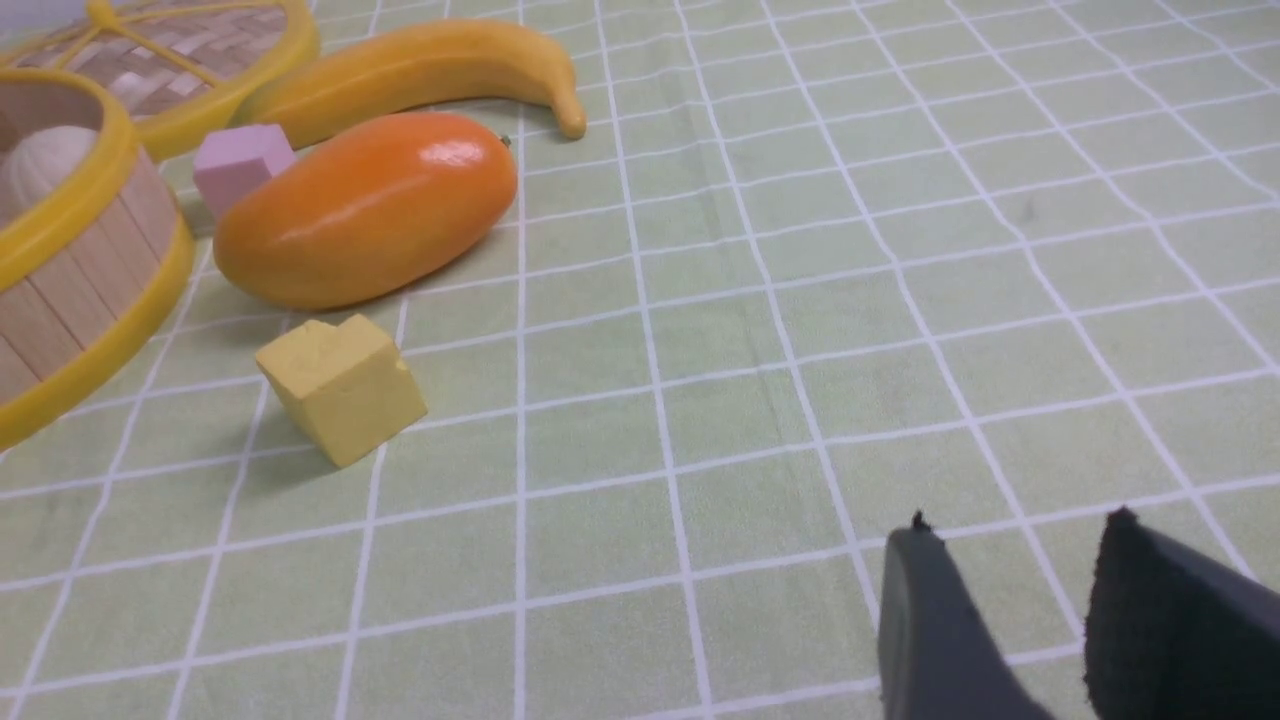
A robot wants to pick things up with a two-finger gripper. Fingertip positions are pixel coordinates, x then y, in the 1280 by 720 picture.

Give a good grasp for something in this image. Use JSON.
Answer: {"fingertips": [[272, 451], [425, 359]]}

